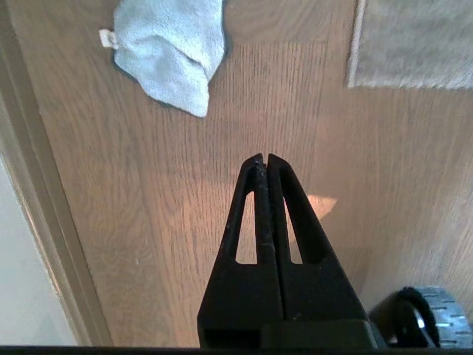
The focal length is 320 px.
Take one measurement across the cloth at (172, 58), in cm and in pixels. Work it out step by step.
True span ≈ 13.2 cm
Edge pixels: (113, 58), (222, 58)
Span in pixels = 222 − 113 = 109 px
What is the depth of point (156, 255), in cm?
55.5
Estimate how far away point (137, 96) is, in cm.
41.4
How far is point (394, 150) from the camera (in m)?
0.460
